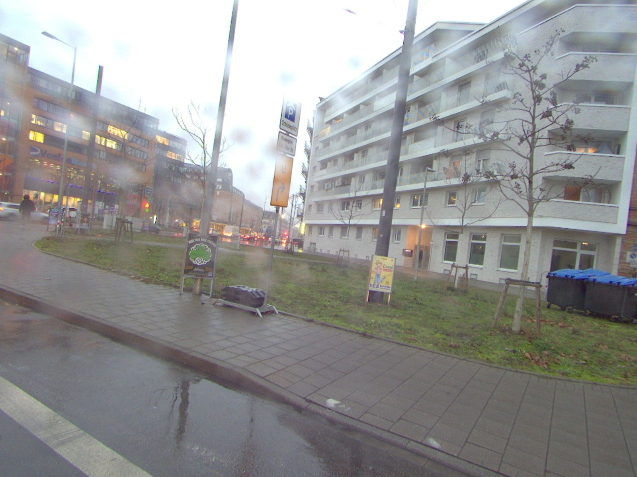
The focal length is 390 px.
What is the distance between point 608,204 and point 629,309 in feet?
42.7

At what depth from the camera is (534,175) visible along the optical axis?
7.82 m

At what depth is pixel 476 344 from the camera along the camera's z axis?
6890mm

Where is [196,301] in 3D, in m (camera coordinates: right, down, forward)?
(-2.48, 1.23, 7.93)

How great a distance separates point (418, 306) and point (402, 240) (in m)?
27.3

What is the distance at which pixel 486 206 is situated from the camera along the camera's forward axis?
28.0 metres

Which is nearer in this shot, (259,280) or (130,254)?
(259,280)

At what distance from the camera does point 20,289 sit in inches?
275

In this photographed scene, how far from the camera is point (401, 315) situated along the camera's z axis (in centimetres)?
879

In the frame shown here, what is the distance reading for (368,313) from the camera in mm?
8933

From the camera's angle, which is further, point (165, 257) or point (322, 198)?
point (322, 198)

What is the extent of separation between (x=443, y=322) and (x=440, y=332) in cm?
118

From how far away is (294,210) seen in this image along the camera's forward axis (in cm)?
717

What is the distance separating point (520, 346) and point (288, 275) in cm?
899

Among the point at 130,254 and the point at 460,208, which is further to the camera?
the point at 460,208

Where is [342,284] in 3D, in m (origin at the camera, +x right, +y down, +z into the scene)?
(0.85, 1.54, 13.51)

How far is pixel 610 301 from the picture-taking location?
1263cm

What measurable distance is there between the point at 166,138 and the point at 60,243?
234 inches

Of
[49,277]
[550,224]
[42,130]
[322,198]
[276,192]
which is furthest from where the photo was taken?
[42,130]

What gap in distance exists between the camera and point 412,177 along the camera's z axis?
35.2 metres

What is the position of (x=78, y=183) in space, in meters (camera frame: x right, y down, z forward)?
(-9.91, -2.17, 16.25)

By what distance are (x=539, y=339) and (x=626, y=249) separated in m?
20.6

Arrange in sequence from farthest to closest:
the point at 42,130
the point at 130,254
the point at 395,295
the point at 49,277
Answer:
the point at 42,130 > the point at 130,254 > the point at 395,295 > the point at 49,277
